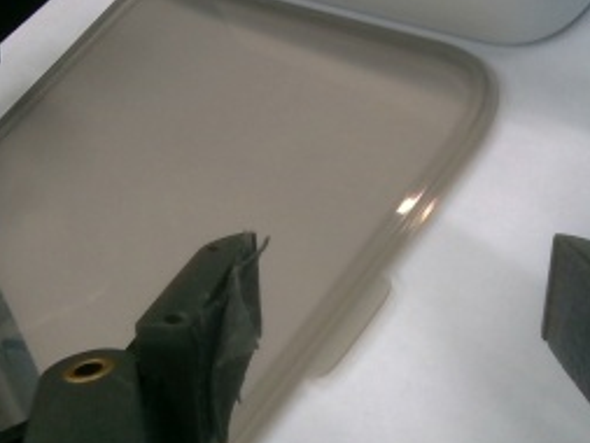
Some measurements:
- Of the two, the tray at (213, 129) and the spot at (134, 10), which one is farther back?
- Farther: the spot at (134, 10)
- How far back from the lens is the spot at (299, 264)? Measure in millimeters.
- Approximately 200 millimeters.
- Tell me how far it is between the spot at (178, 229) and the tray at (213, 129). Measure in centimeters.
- Around 5.8 centimeters.
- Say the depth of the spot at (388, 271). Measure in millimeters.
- Maybe 179 millimeters.
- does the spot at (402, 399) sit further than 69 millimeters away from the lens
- Yep.
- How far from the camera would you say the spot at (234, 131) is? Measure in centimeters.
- Around 25.9 centimeters.
